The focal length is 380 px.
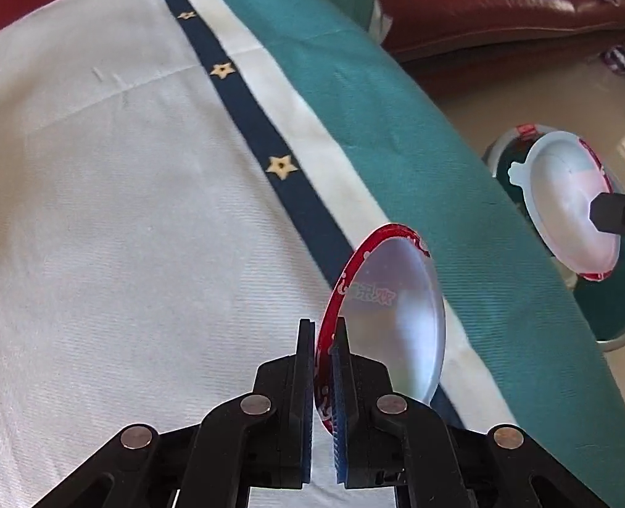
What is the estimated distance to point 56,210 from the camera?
0.583 ft

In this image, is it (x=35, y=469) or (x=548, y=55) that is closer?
(x=35, y=469)

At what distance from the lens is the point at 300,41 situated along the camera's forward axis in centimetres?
24.6

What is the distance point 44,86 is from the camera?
0.697 ft

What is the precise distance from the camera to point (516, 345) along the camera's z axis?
176 mm

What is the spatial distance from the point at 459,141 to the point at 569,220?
0.327 feet

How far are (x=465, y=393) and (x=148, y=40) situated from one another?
1.025ft

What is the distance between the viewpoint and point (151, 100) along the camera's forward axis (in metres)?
0.212

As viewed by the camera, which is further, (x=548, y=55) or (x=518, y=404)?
(x=548, y=55)

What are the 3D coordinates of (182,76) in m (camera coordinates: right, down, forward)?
(-0.087, -0.117, 0.223)

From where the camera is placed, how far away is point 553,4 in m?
0.584

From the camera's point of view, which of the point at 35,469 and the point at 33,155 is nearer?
the point at 35,469

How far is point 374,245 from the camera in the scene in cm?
11.4

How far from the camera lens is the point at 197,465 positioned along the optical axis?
0.061 meters

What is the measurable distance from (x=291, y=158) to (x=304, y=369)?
13.8cm

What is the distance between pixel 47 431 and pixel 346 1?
0.500 m

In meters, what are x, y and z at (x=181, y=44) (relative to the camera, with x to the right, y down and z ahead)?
(-0.097, -0.152, 0.236)

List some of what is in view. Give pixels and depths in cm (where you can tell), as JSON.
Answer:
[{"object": "navy star band", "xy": [231, 83]}, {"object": "table", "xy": [95, 219], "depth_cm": 17.9}, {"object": "red-rimmed clear lid", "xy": [391, 305]}]
